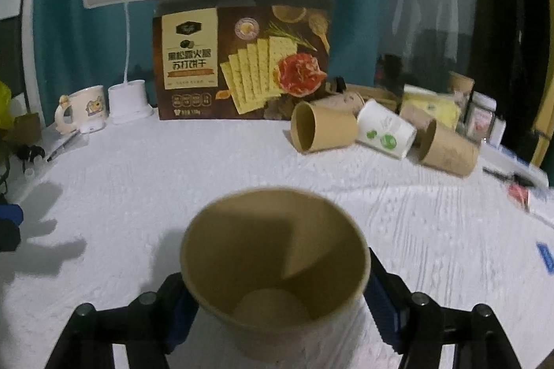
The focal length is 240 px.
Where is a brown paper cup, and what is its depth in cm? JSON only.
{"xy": [317, 128], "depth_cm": 29.8}
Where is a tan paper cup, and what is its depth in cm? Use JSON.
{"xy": [275, 262], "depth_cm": 13.7}
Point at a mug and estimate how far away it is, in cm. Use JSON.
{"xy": [87, 103], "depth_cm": 38.4}
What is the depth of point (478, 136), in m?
0.417
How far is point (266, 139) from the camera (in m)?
0.372
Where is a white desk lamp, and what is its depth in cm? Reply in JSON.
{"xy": [126, 98], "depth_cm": 42.9}
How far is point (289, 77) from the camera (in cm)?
40.0
